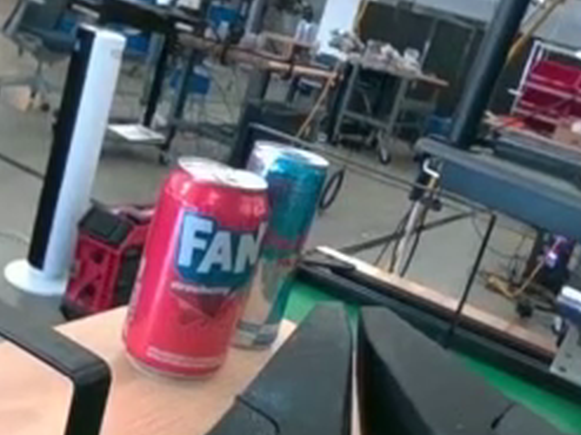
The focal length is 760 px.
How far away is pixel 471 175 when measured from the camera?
894mm

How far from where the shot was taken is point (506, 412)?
72 mm

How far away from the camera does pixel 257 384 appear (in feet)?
0.260

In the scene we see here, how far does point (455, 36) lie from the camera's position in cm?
477.9

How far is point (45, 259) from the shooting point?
2.529 m

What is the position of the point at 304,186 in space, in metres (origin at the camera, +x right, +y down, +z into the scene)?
(0.009, -0.020, 0.495)

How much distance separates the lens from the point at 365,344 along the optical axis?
91 millimetres

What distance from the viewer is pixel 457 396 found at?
75 mm

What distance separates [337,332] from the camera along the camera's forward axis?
3.71 inches

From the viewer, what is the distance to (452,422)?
70 mm

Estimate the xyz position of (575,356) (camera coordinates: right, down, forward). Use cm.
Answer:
(28.1, 13.7, 75.6)

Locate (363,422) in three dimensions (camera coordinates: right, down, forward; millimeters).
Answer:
(9, 25, 94)
